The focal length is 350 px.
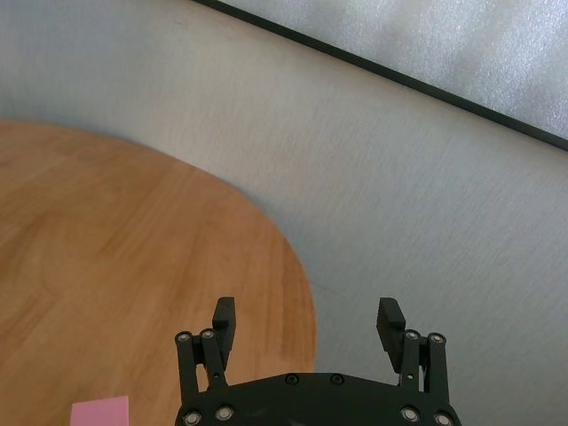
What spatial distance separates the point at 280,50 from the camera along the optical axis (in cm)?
48.8

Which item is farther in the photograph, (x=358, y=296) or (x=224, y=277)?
(x=358, y=296)

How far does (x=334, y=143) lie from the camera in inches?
20.50

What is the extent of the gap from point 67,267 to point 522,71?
1.758 feet

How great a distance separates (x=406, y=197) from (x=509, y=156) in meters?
0.14

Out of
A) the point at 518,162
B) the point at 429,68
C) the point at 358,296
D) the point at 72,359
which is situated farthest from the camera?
the point at 358,296

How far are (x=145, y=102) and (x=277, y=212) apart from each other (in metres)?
0.28

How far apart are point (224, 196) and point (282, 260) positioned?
6.09 inches

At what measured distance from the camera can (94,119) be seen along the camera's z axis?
61.0 centimetres

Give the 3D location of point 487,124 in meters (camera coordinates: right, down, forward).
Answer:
(0.268, -0.119, 0.457)

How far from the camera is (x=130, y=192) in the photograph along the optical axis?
0.46m

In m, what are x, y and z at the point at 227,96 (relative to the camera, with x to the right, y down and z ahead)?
(-0.086, -0.181, 0.534)

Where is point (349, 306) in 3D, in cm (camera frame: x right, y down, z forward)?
(11.7, 16.4, 62.6)

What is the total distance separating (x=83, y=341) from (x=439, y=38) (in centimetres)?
48.2

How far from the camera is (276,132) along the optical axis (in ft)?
1.76

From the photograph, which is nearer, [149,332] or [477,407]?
[149,332]

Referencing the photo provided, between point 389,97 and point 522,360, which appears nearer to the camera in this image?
point 389,97

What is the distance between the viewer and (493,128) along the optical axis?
457 mm

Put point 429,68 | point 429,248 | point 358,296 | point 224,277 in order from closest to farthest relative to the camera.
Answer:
point 224,277 → point 429,68 → point 429,248 → point 358,296

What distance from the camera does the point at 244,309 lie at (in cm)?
35.2

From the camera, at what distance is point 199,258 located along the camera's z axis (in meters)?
0.40

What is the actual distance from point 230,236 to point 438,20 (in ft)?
1.19

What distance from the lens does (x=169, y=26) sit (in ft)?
1.69
